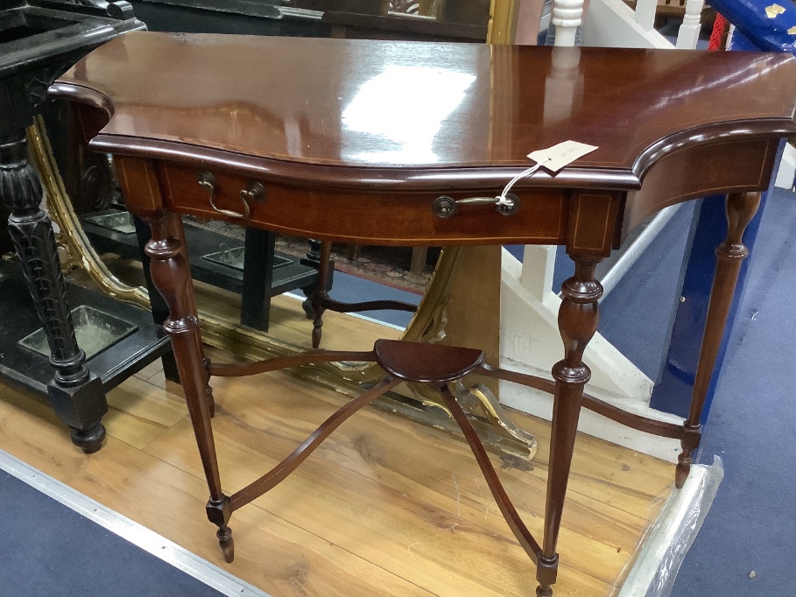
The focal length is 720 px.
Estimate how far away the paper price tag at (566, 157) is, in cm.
77.6
